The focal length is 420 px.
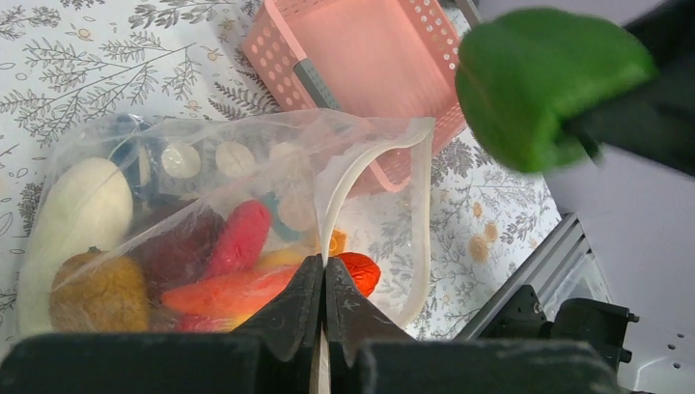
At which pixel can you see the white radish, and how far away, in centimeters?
(77, 219), 25.6 centimeters

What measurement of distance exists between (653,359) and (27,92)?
59.2 centimetres

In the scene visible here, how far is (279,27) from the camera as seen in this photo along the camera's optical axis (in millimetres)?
348

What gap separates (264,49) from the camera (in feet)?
1.29

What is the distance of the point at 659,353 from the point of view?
40.3 centimetres

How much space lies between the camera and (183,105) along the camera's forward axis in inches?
14.58

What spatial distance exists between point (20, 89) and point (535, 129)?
0.35 m

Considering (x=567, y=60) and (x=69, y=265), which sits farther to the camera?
(x=69, y=265)

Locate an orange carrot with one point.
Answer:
[227,292]

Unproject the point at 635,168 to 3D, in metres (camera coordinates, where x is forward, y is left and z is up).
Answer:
(0.658, -0.445, 0.043)

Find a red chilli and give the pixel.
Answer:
(241, 237)

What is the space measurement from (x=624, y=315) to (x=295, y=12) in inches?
18.52

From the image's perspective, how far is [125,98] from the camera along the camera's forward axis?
0.34m

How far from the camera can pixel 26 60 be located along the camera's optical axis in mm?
305

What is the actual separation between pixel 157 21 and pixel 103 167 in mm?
167

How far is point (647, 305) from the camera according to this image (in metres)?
0.73

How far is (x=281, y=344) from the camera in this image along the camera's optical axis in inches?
2.86

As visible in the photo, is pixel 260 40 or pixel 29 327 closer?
pixel 29 327

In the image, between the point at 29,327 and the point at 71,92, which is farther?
the point at 71,92

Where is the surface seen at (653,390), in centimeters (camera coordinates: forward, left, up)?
(40.8, -29.9, -19.0)
